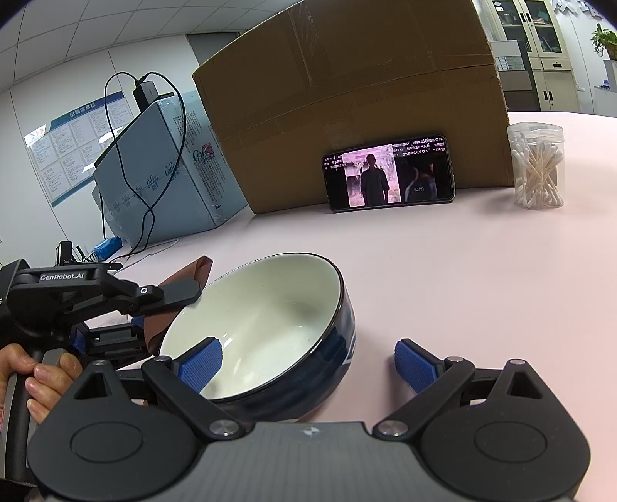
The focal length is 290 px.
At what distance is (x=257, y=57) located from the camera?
32.5cm

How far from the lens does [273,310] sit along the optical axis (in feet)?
0.65

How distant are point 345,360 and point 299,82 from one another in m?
0.36

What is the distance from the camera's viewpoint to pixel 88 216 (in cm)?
219.6

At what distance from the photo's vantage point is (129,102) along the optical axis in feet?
7.72

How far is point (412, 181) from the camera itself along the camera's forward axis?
0.32m

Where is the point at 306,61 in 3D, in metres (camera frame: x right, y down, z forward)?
(-0.004, -0.278, 0.304)

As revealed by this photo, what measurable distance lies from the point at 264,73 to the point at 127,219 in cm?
61.5

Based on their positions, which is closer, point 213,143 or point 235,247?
point 235,247

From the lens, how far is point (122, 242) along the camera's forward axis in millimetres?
1020

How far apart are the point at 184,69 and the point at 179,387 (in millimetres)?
4277

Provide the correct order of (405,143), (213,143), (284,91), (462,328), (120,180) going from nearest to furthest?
(462,328) < (405,143) < (284,91) < (213,143) < (120,180)

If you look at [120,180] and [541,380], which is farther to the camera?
[120,180]

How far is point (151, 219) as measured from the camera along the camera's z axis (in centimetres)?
65.5

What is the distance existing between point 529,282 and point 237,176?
46.9 centimetres

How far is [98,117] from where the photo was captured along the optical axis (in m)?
2.09

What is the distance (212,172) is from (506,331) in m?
0.56

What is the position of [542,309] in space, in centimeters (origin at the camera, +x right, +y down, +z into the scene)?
(15.2, 2.3, 14.2)

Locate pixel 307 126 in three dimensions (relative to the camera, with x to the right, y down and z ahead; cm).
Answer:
(-0.3, -20.7, 36.6)

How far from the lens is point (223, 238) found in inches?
19.39

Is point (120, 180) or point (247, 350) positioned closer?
point (247, 350)

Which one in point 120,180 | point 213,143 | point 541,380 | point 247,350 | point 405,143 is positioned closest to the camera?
point 541,380

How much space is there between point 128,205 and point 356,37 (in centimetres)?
69.9
